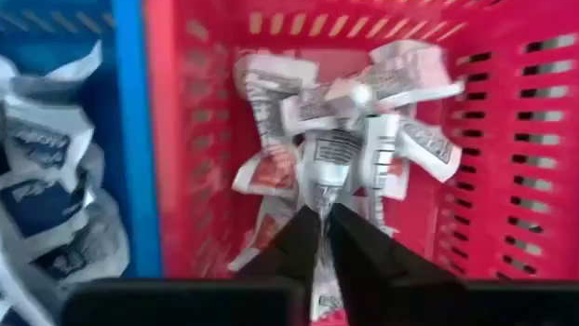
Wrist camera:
Measure the red bin located at (x=514, y=134) to pixel (x=315, y=174), straight line. [millimetres] -> distance from the red bin located at (x=514, y=134) to pixel (x=315, y=174) is roughly 70 mm
Where along the depth axis is the red bin located at (x=514, y=134), counting from the camera in millimetres? -> The red bin located at (x=514, y=134) sits 102 mm from the camera.
Pixel (x=524, y=276) is it farther from camera than pixel (x=153, y=61)? -> yep
How far from the camera would you say pixel (x=270, y=255) is in millimetres? -> Along the camera's viewing axis, pixel (x=270, y=255) is 66 mm out.
How long would a straight line from pixel (x=153, y=61) to pixel (x=495, y=123) be in millimetres? -> The distance separating pixel (x=153, y=61) and pixel (x=495, y=123) is roughly 113 mm.
Please identify which of pixel (x=361, y=241) and pixel (x=495, y=123) is nearest the camera. -> Of pixel (x=361, y=241) and pixel (x=495, y=123), the shallower in depth is pixel (x=361, y=241).
